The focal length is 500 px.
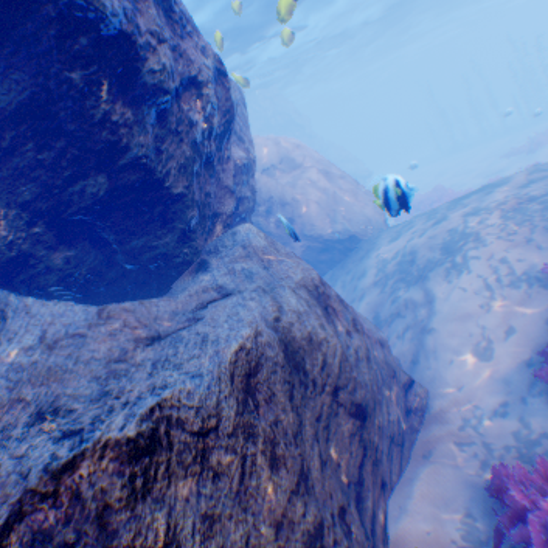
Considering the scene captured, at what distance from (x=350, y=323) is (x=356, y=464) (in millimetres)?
1629

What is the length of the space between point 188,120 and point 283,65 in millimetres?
35817

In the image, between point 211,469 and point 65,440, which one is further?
point 211,469

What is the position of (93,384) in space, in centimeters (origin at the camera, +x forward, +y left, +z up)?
(356, 133, -80)

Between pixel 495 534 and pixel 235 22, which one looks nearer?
pixel 495 534

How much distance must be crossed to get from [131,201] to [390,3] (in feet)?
119

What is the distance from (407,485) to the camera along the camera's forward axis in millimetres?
6756

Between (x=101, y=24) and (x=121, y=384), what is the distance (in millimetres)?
3187

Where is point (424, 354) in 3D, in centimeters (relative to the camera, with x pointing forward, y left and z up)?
(887, -244, -130)

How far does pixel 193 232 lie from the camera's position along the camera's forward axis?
657 centimetres

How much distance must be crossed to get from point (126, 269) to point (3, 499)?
15.1ft

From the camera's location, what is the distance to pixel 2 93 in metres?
4.43

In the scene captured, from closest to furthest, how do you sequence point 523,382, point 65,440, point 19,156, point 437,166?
1. point 65,440
2. point 19,156
3. point 523,382
4. point 437,166

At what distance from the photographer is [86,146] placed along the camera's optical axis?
5022 millimetres

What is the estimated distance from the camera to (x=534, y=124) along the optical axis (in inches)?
1737

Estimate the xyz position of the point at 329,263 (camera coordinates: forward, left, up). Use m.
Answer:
(15.31, -1.57, 0.40)

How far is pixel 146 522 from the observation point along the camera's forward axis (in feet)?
8.57

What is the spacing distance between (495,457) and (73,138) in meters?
6.27

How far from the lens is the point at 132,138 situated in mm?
5092

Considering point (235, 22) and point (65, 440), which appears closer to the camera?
point (65, 440)

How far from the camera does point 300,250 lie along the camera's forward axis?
14712mm

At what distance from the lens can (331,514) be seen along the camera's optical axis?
3.94m

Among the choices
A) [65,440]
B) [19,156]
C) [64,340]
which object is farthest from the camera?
[19,156]
